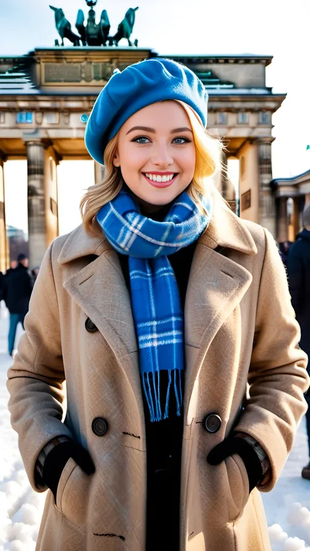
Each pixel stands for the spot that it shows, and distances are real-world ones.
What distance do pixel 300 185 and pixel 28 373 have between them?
71.8 ft

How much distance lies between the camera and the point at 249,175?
24.7 meters

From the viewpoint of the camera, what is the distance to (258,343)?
1710mm

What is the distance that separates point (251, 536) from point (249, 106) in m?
24.0

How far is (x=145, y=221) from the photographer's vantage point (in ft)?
5.25

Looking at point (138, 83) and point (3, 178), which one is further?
point (3, 178)

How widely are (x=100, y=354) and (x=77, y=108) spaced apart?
23.6 metres

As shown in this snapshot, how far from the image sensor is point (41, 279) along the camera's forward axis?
179 centimetres

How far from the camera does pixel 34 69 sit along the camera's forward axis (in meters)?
24.0

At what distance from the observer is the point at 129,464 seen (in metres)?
1.51

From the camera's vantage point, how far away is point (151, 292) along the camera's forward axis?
157cm

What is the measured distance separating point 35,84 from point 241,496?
25.1 metres

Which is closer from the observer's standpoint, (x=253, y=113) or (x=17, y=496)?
(x=17, y=496)

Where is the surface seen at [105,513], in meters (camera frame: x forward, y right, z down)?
(1.48, -0.15, 0.71)

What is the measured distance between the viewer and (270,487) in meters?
1.56

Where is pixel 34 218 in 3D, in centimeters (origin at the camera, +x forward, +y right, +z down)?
(2317, -562, -266)

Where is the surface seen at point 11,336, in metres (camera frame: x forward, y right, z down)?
(8.48, -2.44, 1.05)

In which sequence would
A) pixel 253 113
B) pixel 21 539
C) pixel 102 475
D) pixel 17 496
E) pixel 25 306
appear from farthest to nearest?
1. pixel 253 113
2. pixel 25 306
3. pixel 17 496
4. pixel 21 539
5. pixel 102 475

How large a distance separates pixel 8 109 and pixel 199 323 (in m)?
24.4

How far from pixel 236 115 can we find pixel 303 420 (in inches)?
811

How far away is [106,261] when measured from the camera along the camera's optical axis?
5.45 feet

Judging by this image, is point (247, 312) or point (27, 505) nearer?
point (247, 312)

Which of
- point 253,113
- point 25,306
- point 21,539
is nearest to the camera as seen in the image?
point 21,539
